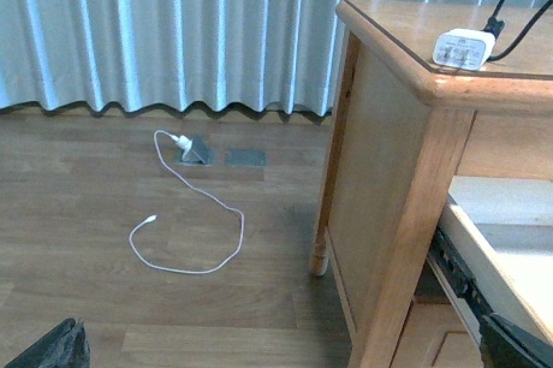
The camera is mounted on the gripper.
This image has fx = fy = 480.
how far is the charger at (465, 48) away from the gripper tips 368mm
